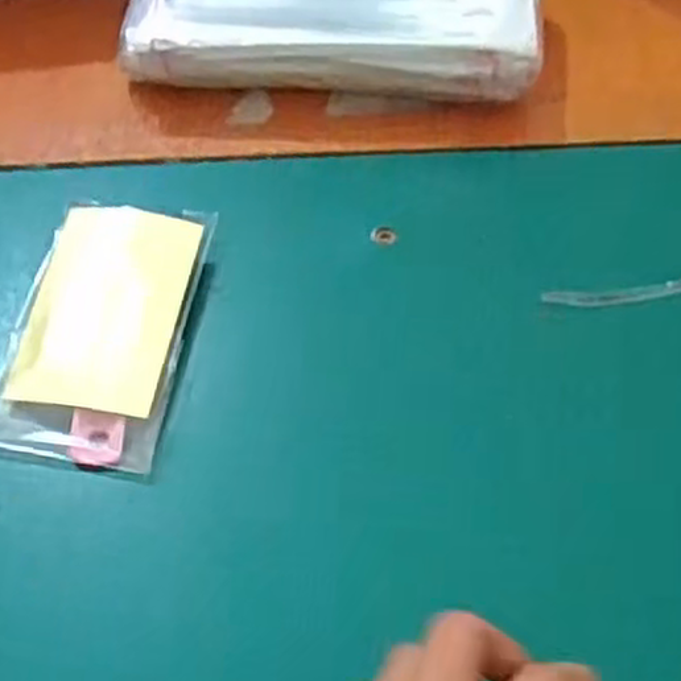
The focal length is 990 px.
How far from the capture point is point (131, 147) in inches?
17.97

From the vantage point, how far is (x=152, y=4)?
45.2 cm

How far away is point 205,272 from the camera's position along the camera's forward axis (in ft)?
1.35

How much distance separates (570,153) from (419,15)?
93 millimetres

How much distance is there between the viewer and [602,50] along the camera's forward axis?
1.607ft

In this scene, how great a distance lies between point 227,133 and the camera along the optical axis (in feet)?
1.50

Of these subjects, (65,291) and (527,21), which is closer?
(65,291)

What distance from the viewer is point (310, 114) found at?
466 millimetres

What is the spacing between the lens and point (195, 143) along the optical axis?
1.498ft

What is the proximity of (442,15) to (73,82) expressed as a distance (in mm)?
180

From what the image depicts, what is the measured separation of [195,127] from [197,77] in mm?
23

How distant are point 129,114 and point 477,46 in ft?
0.54

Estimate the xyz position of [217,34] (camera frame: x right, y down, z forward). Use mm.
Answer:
(-56, -138, 443)

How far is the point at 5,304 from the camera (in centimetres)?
41.3

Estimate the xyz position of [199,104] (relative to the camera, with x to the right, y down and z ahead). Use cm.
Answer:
(-6.7, -11.2, 46.5)

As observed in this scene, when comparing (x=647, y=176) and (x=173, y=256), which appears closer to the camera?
(x=173, y=256)

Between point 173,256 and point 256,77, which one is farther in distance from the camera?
point 256,77

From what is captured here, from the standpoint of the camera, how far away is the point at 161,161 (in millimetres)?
451

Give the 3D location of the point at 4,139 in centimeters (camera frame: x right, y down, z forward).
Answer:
(-16.0, -9.6, 46.0)

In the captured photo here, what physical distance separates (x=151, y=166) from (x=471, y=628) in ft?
0.86
